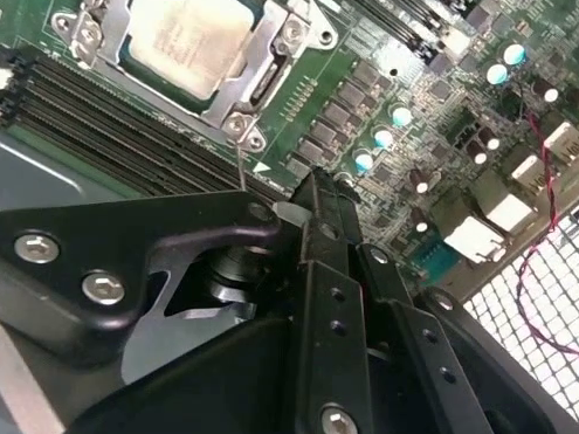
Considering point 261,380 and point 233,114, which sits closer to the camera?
point 261,380

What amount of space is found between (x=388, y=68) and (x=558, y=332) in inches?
4.79

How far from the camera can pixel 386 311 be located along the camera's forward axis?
9.9cm

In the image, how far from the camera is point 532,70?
7.62 inches

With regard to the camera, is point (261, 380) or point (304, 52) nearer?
point (261, 380)

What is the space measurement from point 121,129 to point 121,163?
19 millimetres

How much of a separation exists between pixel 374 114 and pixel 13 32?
158mm

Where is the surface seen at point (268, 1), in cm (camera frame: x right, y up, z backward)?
(-0.8, 8.3, -17.9)

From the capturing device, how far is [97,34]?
7.43 inches

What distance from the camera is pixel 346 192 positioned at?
0.510 ft

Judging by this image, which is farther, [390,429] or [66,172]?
[66,172]

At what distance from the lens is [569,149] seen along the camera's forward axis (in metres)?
0.194

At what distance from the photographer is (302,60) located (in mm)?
196

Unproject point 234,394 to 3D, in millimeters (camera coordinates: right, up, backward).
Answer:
(-8, -26, -67)

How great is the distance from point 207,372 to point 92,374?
17mm

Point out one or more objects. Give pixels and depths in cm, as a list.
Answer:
- thin lever [240,160]: 21.9 cm

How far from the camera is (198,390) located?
0.214 ft

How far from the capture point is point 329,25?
0.187 meters
